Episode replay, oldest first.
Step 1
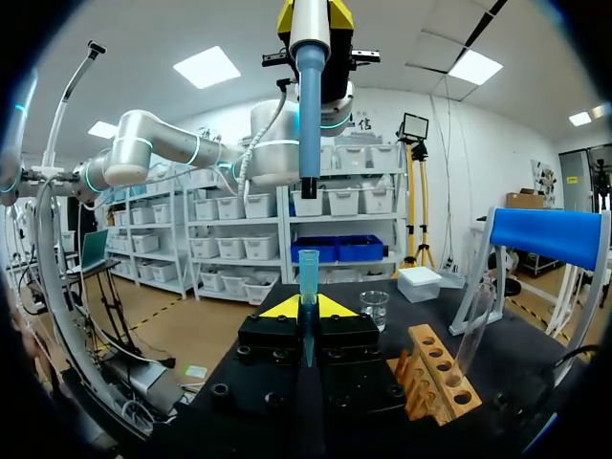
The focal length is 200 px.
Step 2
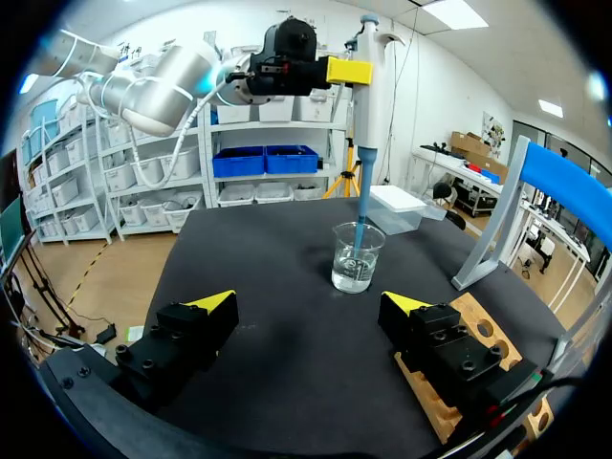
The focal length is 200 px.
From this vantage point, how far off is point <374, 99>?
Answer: Approximately 15.4cm
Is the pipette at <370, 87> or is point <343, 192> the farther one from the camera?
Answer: Point <343, 192>
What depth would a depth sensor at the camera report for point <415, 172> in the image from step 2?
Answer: Approximately 251.1cm
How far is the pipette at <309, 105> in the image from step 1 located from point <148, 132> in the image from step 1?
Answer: Approximately 50.1cm
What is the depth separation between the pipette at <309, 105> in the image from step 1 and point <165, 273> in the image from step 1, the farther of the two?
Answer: Approximately 214.6cm
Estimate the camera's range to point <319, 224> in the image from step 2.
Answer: Approximately 43.5cm
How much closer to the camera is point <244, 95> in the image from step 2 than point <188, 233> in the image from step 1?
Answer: 177.3cm
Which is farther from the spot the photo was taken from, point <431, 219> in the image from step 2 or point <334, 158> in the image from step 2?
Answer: Point <334, 158> in the image from step 2
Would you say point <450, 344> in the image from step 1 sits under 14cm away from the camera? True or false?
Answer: False
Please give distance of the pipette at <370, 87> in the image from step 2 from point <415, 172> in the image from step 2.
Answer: Approximately 282.5cm
